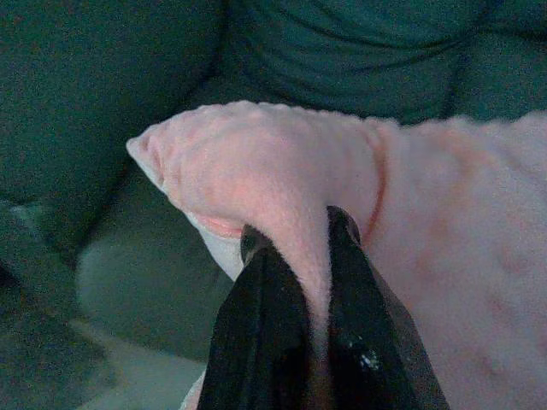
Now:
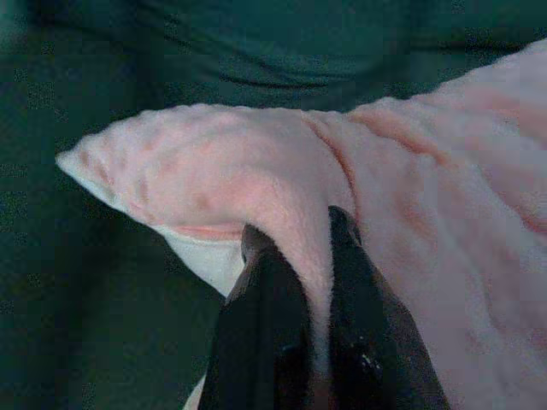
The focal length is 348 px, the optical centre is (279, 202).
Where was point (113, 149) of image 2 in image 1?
moved
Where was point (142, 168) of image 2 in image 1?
moved
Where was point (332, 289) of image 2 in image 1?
on the gripper
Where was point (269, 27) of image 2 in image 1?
out of view
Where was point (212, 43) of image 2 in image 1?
out of view
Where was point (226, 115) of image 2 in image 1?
moved
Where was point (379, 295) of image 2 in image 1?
on the gripper
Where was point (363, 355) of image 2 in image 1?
on the gripper
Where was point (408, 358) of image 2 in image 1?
on the gripper
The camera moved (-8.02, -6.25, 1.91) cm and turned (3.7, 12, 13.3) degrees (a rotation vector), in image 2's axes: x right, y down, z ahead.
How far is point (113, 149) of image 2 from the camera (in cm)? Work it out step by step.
Same point in image 1: it moved, so can't triangulate
Depth: about 15.0 cm
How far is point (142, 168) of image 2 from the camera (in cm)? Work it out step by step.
Same point in image 1: it moved, so can't triangulate
Depth: about 13.6 cm
